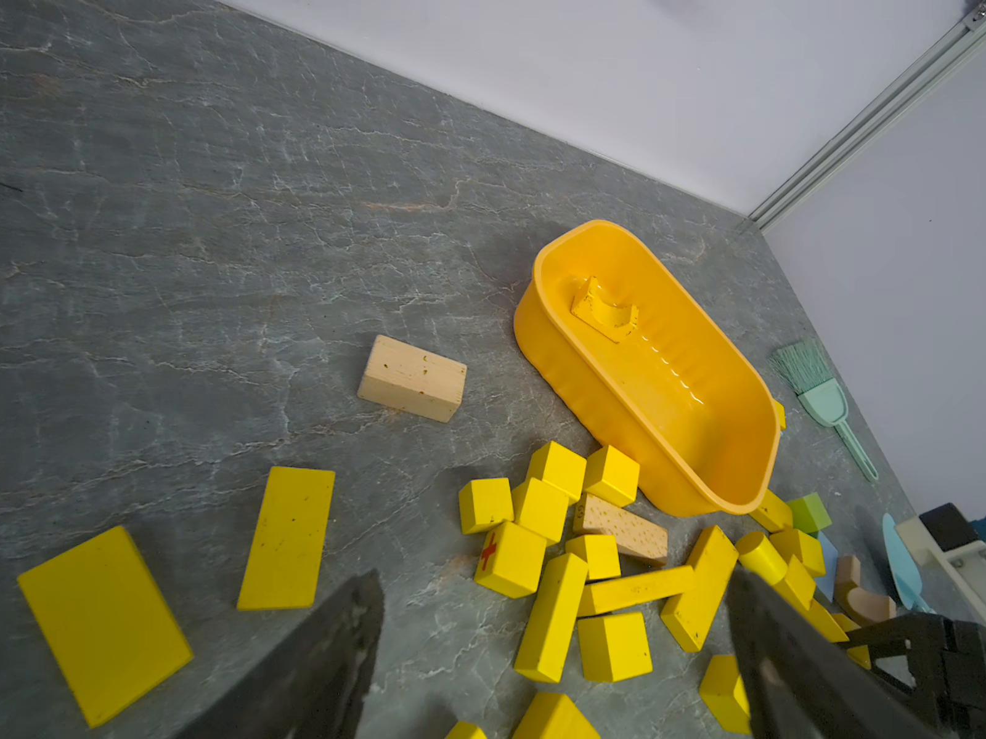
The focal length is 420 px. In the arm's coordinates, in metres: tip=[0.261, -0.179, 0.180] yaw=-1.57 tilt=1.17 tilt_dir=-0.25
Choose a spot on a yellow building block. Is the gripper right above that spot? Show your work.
Yellow building block: pixel (117, 642)
Where the gripper would land: (379, 648)
Offset right in the picture ≈ -0.103 m
Offset up in the picture ≈ -0.002 m
Picture right, in the arm's axes = (cos(yaw), sin(yaw)) = (cos(-1.57), sin(-1.57)) = (0.001, -1.000)
Picture up, in the arm's axes = (-sin(yaw), cos(yaw)) = (1.000, 0.001)
Move = offset right · picture right + offset up · picture up = -0.103 · (0.001, -1.000) + (-0.002) · (1.000, 0.001) = (-0.002, 0.103) m
Goal = tip + move = (0.261, -0.179) + (-0.002, 0.103) = (0.259, -0.076) m
Length of the move = √((-0.002)² + 0.103²) = 0.103 m
Lined up (within 0.02 m)? 0.103 ≥ 0.02, so no
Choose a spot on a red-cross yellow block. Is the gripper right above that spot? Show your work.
Red-cross yellow block: pixel (511, 555)
Where the gripper would land: (379, 648)
Offset right in the picture ≈ 0.056 m
Offset up in the picture ≈ 0.041 m
Picture right, in the arm's axes = (cos(yaw), sin(yaw)) = (cos(-1.57), sin(-1.57)) = (0.001, -1.000)
Picture up, in the arm's axes = (-sin(yaw), cos(yaw)) = (1.000, 0.001)
Move = offset right · picture right + offset up · picture up = 0.056 · (0.001, -1.000) + 0.041 · (1.000, 0.001) = (0.041, -0.056) m
Goal = tip + move = (0.261, -0.179) + (0.041, -0.056) = (0.302, -0.235) m
Length of the move = √(0.041² + (-0.056)²) = 0.069 m
Lined up (within 0.02 m)? 0.069 ≥ 0.02, so no
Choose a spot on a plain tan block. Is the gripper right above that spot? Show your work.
Plain tan block: pixel (413, 380)
Where the gripper would land: (379, 648)
Offset right in the picture ≈ -0.017 m, after correcting for the viewing angle (in raw pixels, the point is right of the landing spot)
Offset up in the picture ≈ 0.127 m
Picture right, in the arm's axes = (cos(yaw), sin(yaw)) = (cos(-1.57), sin(-1.57)) = (0.001, -1.000)
Picture up, in the arm's axes = (-sin(yaw), cos(yaw)) = (1.000, 0.001)
Move = offset right · picture right + offset up · picture up = -0.017 · (0.001, -1.000) + 0.127 · (1.000, 0.001) = (0.127, 0.017) m
Goal = tip + move = (0.261, -0.179) + (0.127, 0.017) = (0.388, -0.162) m
Length of the move = √(0.127² + 0.017²) = 0.128 m
Lined up (within 0.02 m)? 0.128 ≥ 0.02, so no
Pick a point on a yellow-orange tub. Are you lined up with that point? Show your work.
Yellow-orange tub: pixel (659, 386)
Where the gripper would land: (379, 648)
Offset right in the picture ≈ 0.218 m
Offset up in the picture ≈ 0.209 m
Picture right, in the arm's axes = (cos(yaw), sin(yaw)) = (cos(-1.57), sin(-1.57)) = (0.001, -1.000)
Picture up, in the arm's axes = (-sin(yaw), cos(yaw)) = (1.000, 0.001)
Move = offset right · picture right + offset up · picture up = 0.218 · (0.001, -1.000) + 0.209 · (1.000, 0.001) = (0.209, -0.218) m
Goal = tip + move = (0.261, -0.179) + (0.209, -0.218) = (0.470, -0.397) m
Length of the move = √(0.209² + (-0.218)²) = 0.302 m
Lined up (within 0.02 m)? 0.302 ≥ 0.02, so no
